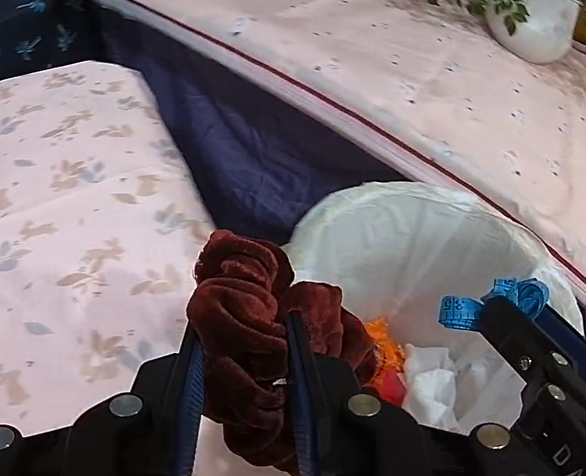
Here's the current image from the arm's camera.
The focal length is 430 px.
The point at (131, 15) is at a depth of 18.4 in.
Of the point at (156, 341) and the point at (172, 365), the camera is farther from the point at (156, 341).
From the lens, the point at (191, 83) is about 27.5 in away.
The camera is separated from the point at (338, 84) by 15.3 in.
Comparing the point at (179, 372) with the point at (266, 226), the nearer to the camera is the point at (179, 372).
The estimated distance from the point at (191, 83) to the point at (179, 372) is 27.5 in.
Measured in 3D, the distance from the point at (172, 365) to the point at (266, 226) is 28.3 in.
